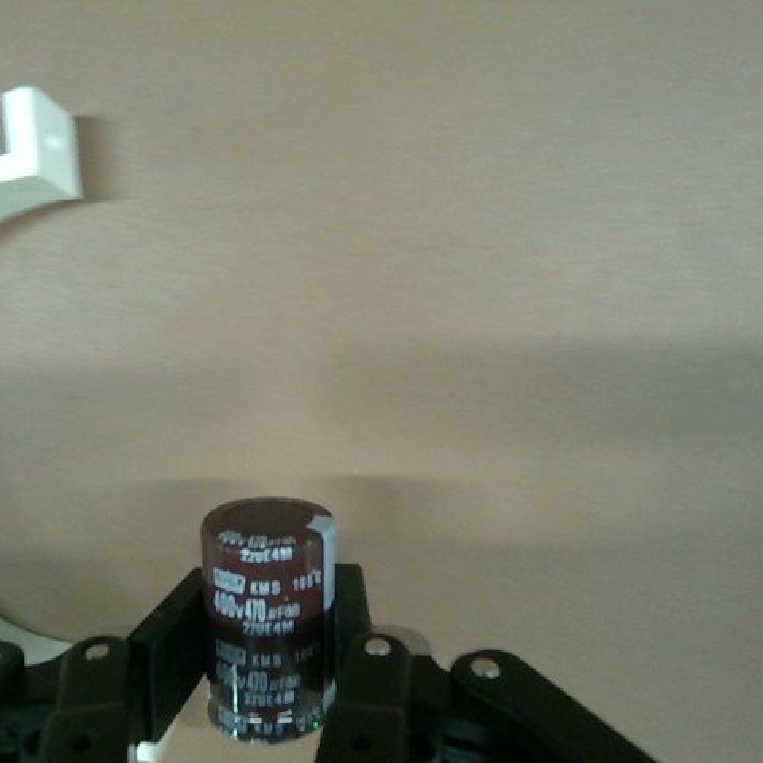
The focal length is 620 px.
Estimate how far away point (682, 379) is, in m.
0.187
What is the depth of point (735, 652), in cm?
19.5
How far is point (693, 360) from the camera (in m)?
0.186
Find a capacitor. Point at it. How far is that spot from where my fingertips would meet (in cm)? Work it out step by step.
Where the fingertips would meet: pixel (270, 621), depth ≈ 16.4 cm
Capacitor: pixel (266, 547), depth ≈ 12.6 cm
Forward = object depth - fingertip depth = 12.6 - 16.4 = -3.8 cm
Right of the fingertips ≈ 0.2 cm
Down from the fingertips ≈ -3.0 cm
Straight-line distance = √(forward² + right² + down²) = √((-3.8)² + 0.2² + (-3.0)²) = 4.8 cm
